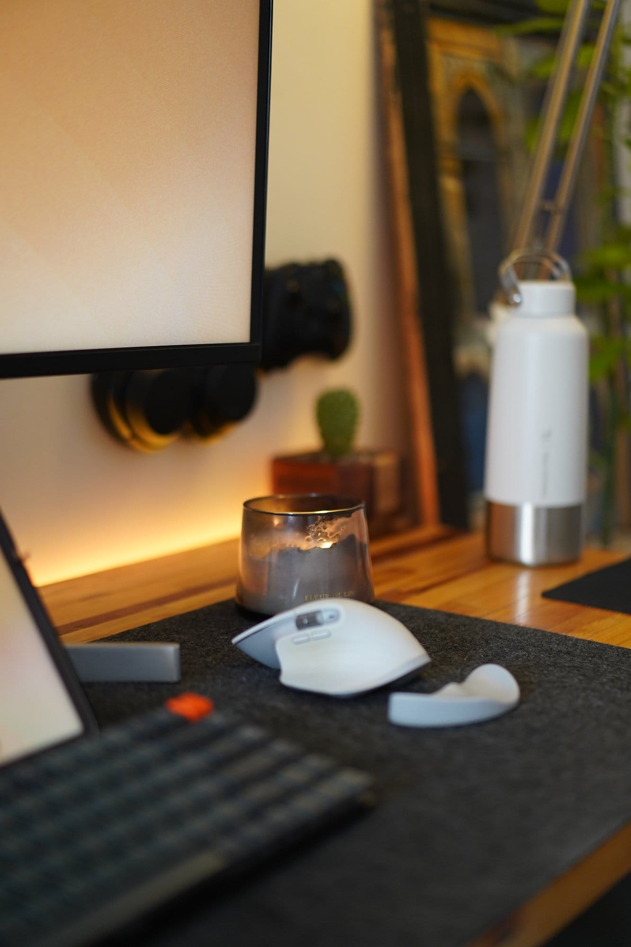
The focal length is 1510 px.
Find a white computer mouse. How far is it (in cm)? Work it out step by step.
Pixel: (334, 647)
Opposite edges: (232, 640), (427, 655)
Apparent span = √((427 − 232)² + (655 − 640)²) = 196 px
True span ≈ 11.4 cm
Depth = focal length × true span ÷ apparent span = 1510 × 11.4 ÷ 196 = 87.8 cm
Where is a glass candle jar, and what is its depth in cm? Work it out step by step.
Pixel: (302, 551)
Opposite edges: (239, 565), (367, 538)
Apparent span = √((367 − 239)² + (565 − 538)²) = 131 px
True span ≈ 8.4 cm
Depth = focal length × true span ÷ apparent span = 1510 × 8.4 ÷ 131 = 96.8 cm
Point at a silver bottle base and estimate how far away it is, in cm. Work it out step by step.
Pixel: (533, 533)
Opposite edges: (486, 530), (582, 536)
Apparent span = √((582 − 486)² + (536 − 530)²) = 96 px
True span ≈ 7.3 cm
Depth = focal length × true span ÷ apparent span = 1510 × 7.3 ÷ 96 = 114.8 cm
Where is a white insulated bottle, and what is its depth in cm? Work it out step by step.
Pixel: (538, 427)
Opposite edges: (532, 563), (544, 279)
Apparent span = √((544 − 532)² + (563 − 279)²) = 284 px
True span ≈ 21.4 cm
Depth = focal length × true span ÷ apparent span = 1510 × 21.4 ÷ 284 = 113.8 cm
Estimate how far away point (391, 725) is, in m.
0.84
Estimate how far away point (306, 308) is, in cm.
124.1
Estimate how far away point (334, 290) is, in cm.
125.2
